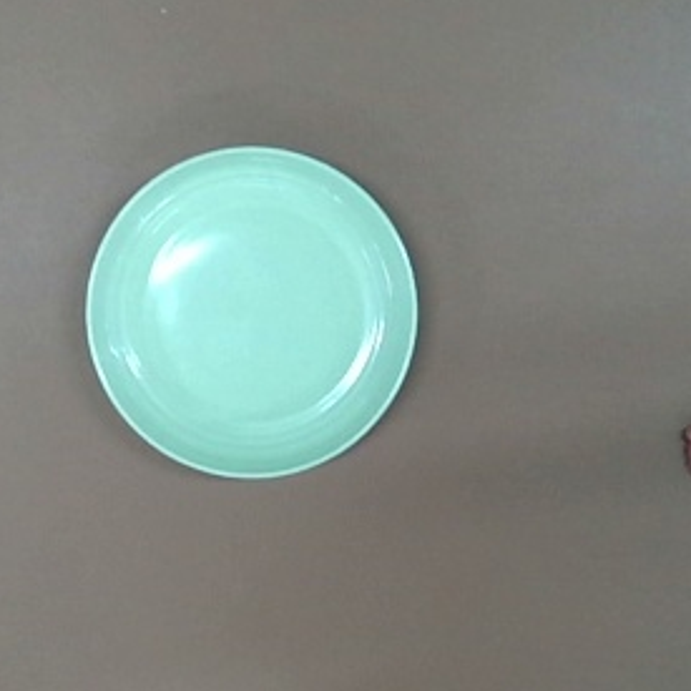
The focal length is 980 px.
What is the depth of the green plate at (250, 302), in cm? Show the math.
True span ~ 20.0 cm
Edge pixels: (86, 312), (415, 312)
Apparent span = 415 - 86 = 329 px
Depth = focal length * true span / apparent span = 980 * 20.0 / 329 = 59.6 cm
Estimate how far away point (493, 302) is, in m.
0.606
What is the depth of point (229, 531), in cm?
63.3
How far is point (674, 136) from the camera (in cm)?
58.8
